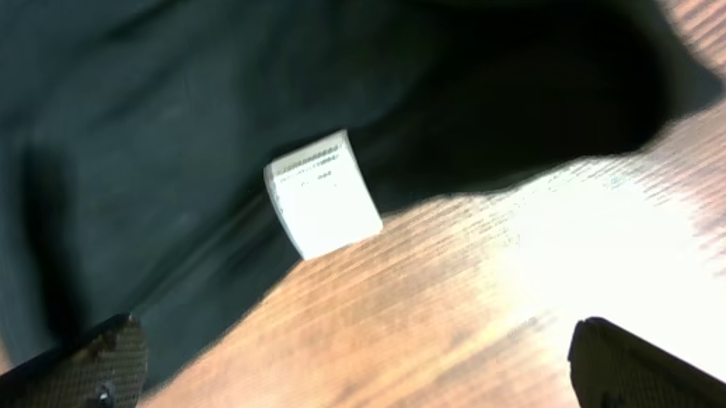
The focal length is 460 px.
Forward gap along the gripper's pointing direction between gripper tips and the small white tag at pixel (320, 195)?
Around 105 mm
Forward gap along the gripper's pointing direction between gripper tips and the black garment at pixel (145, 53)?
Around 125 mm
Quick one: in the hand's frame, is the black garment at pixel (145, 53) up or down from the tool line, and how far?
Up: 37 mm
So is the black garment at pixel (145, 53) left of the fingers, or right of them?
Left
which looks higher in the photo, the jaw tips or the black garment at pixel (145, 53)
The black garment at pixel (145, 53)
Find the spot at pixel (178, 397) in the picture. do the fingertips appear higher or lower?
Higher
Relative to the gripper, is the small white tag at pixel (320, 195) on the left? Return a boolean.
True
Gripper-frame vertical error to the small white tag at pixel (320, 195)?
Down: 20 mm
